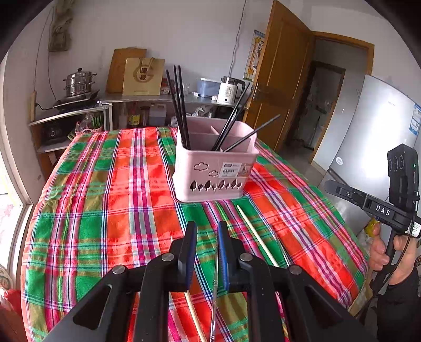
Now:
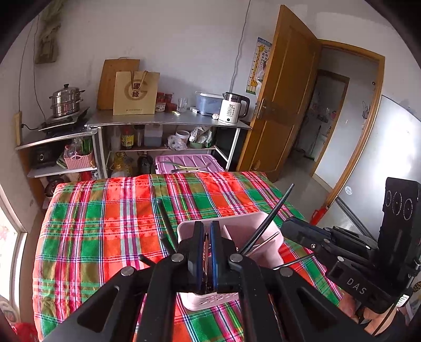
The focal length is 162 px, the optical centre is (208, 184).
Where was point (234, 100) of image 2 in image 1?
[231, 82]
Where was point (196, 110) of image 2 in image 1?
[197, 94]
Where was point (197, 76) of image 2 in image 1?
[198, 64]
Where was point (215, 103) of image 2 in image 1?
[214, 87]
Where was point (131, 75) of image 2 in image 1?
[140, 60]
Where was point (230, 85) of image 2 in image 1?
[228, 73]
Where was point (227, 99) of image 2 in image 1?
[224, 81]
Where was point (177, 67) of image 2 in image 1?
[180, 56]
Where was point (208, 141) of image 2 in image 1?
hidden
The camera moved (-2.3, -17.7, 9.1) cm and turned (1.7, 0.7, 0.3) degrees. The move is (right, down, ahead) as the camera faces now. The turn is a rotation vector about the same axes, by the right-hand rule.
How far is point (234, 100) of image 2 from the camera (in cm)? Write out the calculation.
Same point in image 1: (231, 82)
Lens distortion: too large to triangulate
Depth by eye ≈ 104.6 cm
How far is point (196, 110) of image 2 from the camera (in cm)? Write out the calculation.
Same point in image 1: (197, 94)
Lens distortion: too large to triangulate
Depth by eye ≈ 127.2 cm
